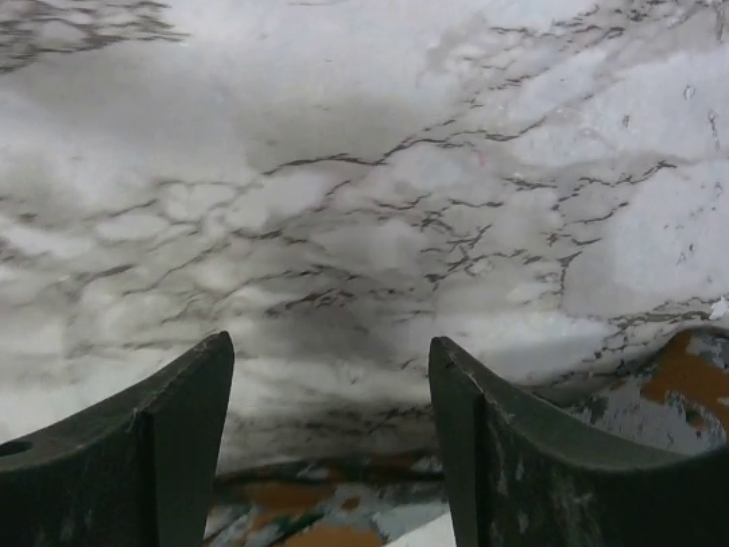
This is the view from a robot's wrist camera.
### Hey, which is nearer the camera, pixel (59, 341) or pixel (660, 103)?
pixel (660, 103)

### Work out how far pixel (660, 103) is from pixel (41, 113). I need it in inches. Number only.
7.4

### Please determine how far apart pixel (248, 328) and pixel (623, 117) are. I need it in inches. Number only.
5.3

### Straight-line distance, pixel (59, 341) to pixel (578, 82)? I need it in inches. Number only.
7.4

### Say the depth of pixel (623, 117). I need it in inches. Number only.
6.2

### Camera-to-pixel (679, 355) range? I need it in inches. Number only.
6.5

